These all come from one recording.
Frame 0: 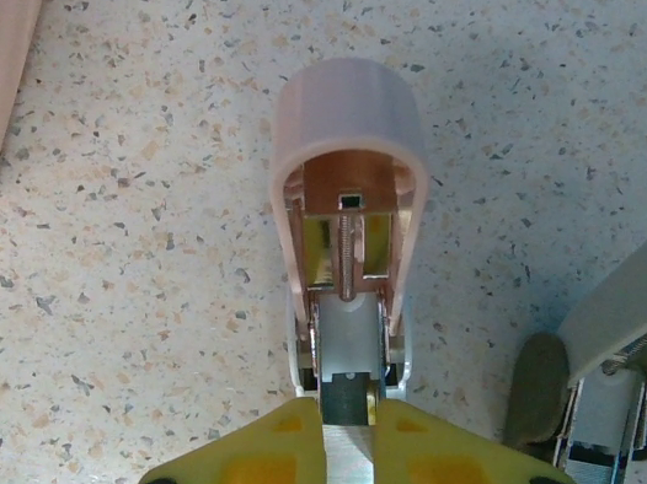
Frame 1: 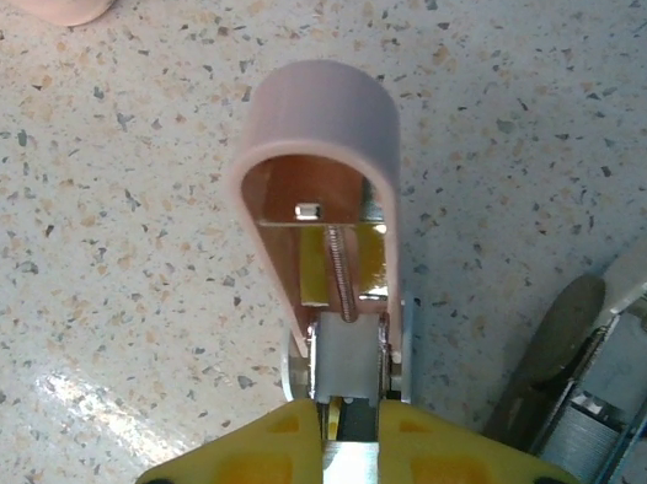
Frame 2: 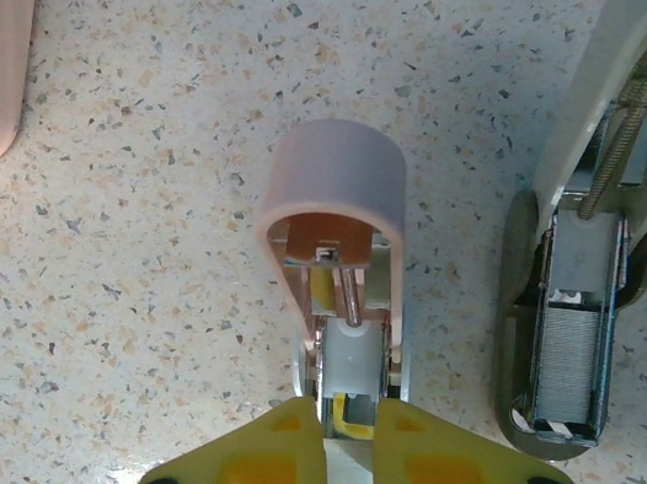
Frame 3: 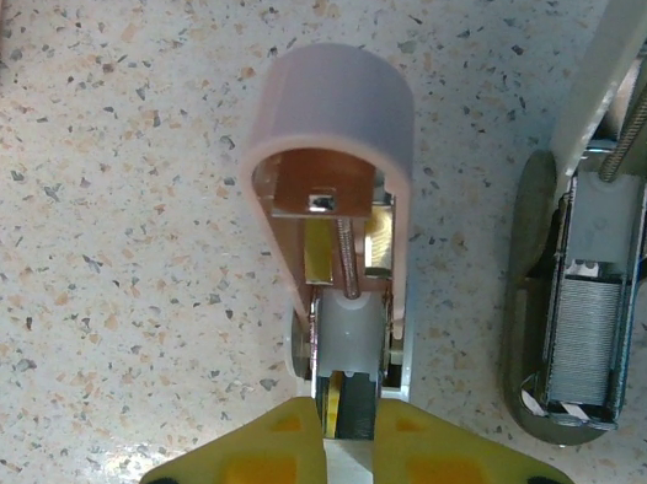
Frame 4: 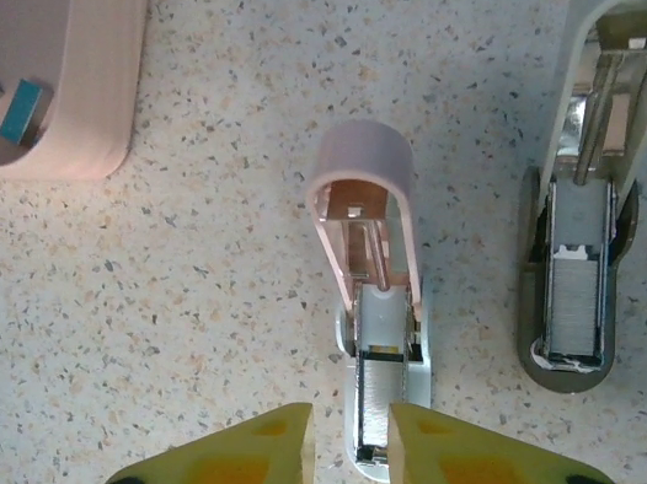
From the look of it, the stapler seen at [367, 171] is 9.6 cm from the camera.
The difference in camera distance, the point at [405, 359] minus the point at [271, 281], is -2.6 cm.
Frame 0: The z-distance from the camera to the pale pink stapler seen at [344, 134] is 6.7 cm.
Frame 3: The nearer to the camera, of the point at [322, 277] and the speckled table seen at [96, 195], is the point at [322, 277].
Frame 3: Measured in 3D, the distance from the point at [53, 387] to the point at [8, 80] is 8.9 cm.
